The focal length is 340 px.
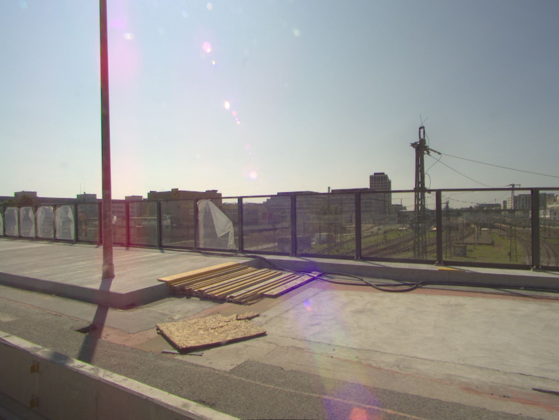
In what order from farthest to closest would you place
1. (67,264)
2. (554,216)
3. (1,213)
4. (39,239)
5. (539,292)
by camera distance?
1. (1,213)
2. (39,239)
3. (67,264)
4. (554,216)
5. (539,292)

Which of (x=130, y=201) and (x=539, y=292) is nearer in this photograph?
(x=539, y=292)

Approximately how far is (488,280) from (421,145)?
1276cm

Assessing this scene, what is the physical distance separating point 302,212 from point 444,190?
3924 mm

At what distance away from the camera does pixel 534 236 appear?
313 inches

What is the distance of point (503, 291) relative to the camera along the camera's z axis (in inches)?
281

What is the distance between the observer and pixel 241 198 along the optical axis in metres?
11.4

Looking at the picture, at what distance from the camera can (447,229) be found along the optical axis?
8529mm

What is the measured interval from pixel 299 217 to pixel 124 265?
5057 mm

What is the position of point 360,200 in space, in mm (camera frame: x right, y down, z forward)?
(2187, -249, 9374)

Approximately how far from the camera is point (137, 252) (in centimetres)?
1183

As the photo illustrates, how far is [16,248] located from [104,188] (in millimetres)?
9434

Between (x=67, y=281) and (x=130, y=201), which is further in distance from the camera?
(x=130, y=201)

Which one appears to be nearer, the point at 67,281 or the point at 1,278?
the point at 67,281

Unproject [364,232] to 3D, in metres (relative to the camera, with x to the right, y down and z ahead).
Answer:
(2.30, 0.58, 9.34)

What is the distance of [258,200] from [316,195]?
81.1 inches

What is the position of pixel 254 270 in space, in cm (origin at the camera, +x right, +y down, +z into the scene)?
(-66, 151, 887)

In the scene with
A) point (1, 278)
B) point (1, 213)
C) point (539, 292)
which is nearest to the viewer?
point (539, 292)

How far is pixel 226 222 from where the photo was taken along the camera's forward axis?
11722mm

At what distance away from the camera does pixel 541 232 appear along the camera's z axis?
781 centimetres

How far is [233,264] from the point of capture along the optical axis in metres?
9.09

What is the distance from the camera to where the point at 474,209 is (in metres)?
8.24

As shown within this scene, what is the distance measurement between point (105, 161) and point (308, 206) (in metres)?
5.43
